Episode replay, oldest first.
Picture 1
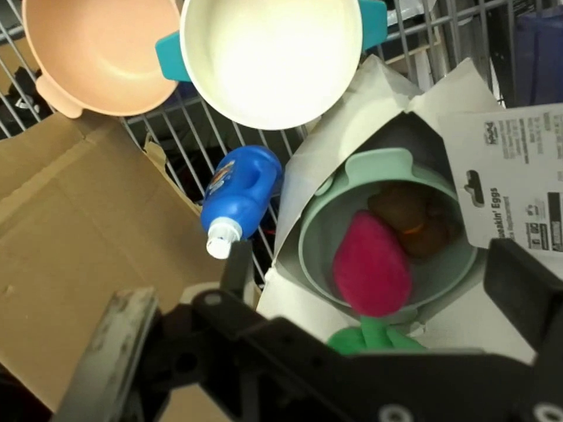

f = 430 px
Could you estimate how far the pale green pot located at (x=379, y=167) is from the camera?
The distance from the camera to the pale green pot located at (x=379, y=167) is 254mm.
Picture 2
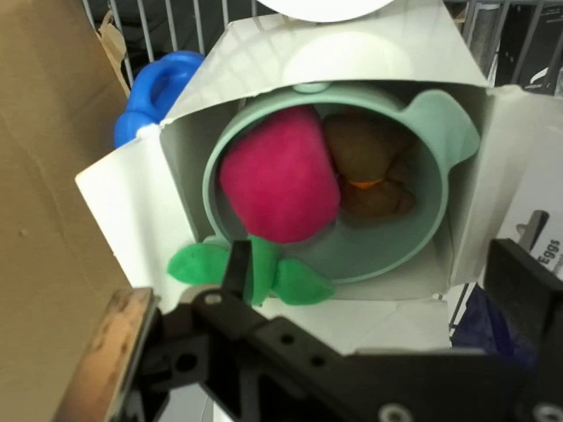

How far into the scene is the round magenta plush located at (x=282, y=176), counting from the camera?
The round magenta plush located at (x=282, y=176) sits 190mm from the camera.
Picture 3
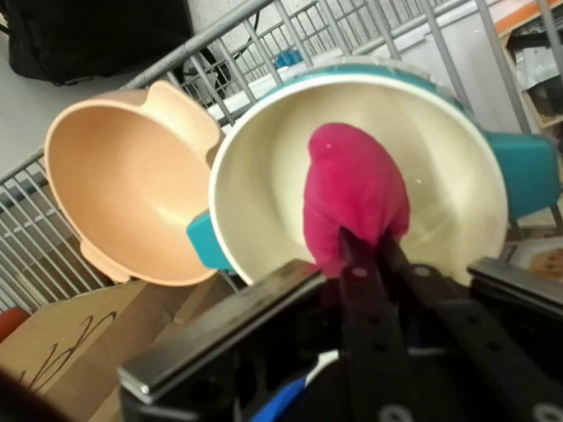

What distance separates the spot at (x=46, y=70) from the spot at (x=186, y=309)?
Measured point to point, the spot at (x=46, y=70) and the spot at (x=186, y=309) are 623mm apart.
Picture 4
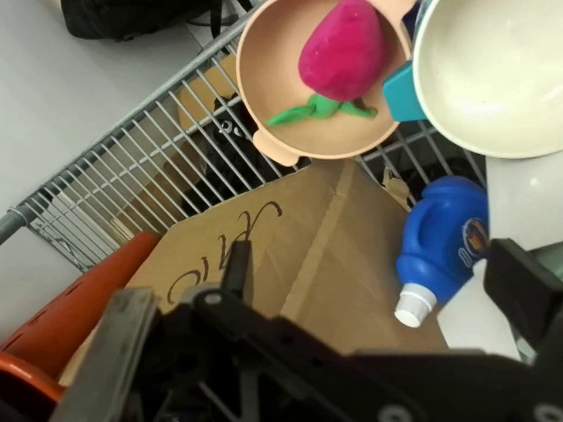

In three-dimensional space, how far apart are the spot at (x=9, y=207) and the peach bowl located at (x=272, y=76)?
The segment joining the spot at (x=9, y=207) and the peach bowl located at (x=272, y=76) has a length of 509mm.
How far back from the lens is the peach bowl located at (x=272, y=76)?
In camera coordinates, the peach bowl located at (x=272, y=76) has a depth of 305mm.
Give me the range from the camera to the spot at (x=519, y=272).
The spot at (x=519, y=272) lies at roughly 131mm from the camera.
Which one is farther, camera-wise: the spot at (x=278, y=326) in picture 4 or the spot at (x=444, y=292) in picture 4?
As for the spot at (x=278, y=326) in picture 4 and the spot at (x=444, y=292) in picture 4, the farther away is the spot at (x=444, y=292) in picture 4.
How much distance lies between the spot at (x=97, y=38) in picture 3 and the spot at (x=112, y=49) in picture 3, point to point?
The actual distance between the spot at (x=97, y=38) in picture 3 and the spot at (x=112, y=49) in picture 3 is close to 37mm.
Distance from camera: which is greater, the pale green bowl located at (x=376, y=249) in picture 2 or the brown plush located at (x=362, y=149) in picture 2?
Measured from the camera, the farther of the pale green bowl located at (x=376, y=249) in picture 2 and the brown plush located at (x=362, y=149) in picture 2 is the pale green bowl.
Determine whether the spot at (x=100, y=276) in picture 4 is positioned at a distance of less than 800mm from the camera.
yes
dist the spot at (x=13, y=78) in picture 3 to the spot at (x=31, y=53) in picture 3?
The segment joining the spot at (x=13, y=78) in picture 3 and the spot at (x=31, y=53) in picture 3 has a length of 115mm.
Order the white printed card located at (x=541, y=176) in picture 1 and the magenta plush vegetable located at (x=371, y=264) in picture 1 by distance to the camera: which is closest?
Between the white printed card located at (x=541, y=176) in picture 1 and the magenta plush vegetable located at (x=371, y=264) in picture 1, the lens is nearest to the white printed card.
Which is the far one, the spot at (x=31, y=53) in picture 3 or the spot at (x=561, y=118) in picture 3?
Of the spot at (x=31, y=53) in picture 3 and the spot at (x=561, y=118) in picture 3, the one sitting further away is the spot at (x=31, y=53) in picture 3.
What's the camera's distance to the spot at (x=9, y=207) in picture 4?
The range from the camera to the spot at (x=9, y=207) in picture 4 is 628mm.
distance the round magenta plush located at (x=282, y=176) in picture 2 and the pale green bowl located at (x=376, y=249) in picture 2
Going straight from the round magenta plush located at (x=282, y=176) in picture 2 to the pale green bowl located at (x=376, y=249) in picture 2 covers 77mm.
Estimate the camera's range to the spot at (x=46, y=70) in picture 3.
The distance from the camera to the spot at (x=46, y=70) in picture 3 is 734mm.
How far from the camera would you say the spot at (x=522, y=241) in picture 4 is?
Measured from the camera, the spot at (x=522, y=241) in picture 4 is 225mm away.
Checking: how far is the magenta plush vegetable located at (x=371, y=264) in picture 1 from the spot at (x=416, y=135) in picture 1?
The straight-line distance between the magenta plush vegetable located at (x=371, y=264) in picture 1 and the spot at (x=416, y=135) in picture 1 is 91mm.
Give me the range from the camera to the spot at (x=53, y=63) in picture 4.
Measured from the camera, the spot at (x=53, y=63) in picture 4 is 772mm away.
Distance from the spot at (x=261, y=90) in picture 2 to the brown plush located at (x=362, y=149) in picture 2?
Straight-line distance, the brown plush located at (x=362, y=149) in picture 2 to the spot at (x=261, y=90) in picture 2: 54mm.
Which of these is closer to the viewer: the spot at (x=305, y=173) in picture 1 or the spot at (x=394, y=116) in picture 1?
Measured from the camera, the closer of the spot at (x=305, y=173) in picture 1 and the spot at (x=394, y=116) in picture 1 is the spot at (x=394, y=116) in picture 1.
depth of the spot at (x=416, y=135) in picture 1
Along the camera's viewing axis, the spot at (x=416, y=135) in picture 1 is 254mm out.
